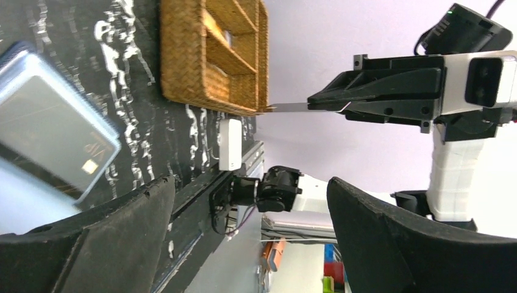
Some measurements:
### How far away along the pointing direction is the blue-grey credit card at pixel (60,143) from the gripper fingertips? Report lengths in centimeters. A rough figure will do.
Roughly 4 centimeters

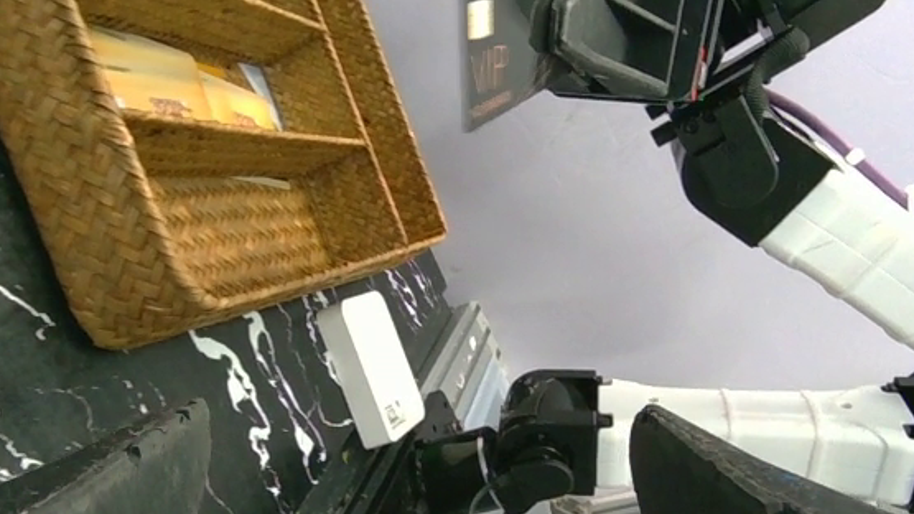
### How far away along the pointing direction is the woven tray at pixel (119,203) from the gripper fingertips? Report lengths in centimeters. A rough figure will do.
Roughly 14 centimeters

